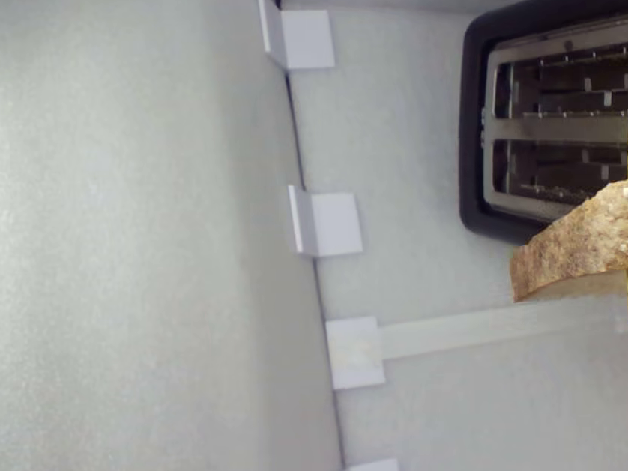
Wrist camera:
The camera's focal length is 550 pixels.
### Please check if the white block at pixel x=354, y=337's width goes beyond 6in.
No

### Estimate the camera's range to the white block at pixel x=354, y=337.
25.6in

